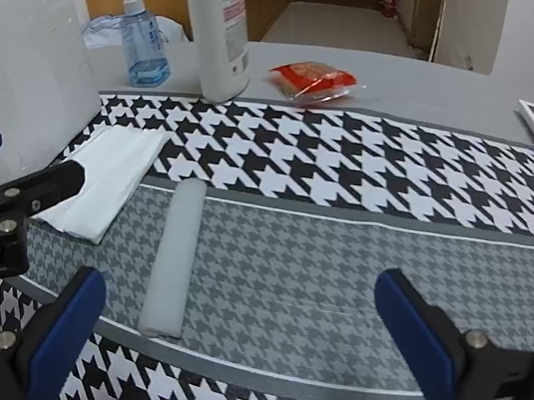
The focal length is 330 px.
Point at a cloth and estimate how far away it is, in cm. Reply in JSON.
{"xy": [116, 156], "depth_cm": 25.2}
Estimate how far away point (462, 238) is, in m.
0.177
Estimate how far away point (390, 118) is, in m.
0.279
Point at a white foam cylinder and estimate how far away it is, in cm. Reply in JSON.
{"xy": [163, 310], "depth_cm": 15.5}
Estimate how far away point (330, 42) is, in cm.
232.9
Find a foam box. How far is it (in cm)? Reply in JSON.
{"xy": [10, 68], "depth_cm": 20.1}
